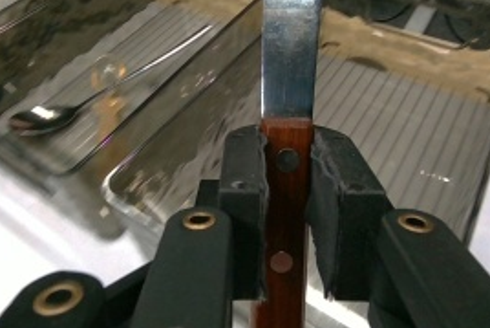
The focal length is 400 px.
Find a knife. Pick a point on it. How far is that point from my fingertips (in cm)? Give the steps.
Where the fingertips would meet: at (276, 151), depth ≈ 11.2 cm
Knife: at (286, 178), depth ≈ 9.2 cm
Forward = object depth - fingertip depth = 9.2 - 11.2 = -2.0 cm
Right of the fingertips ≈ 0.1 cm
Down from the fingertips ≈ 0.5 cm
Distance = √(forward² + right² + down²) = √((-2.0)² + 0.1² + 0.5²) = 2.1 cm
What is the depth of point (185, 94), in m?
0.258
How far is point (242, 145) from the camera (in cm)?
8.8
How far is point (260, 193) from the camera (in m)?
0.071
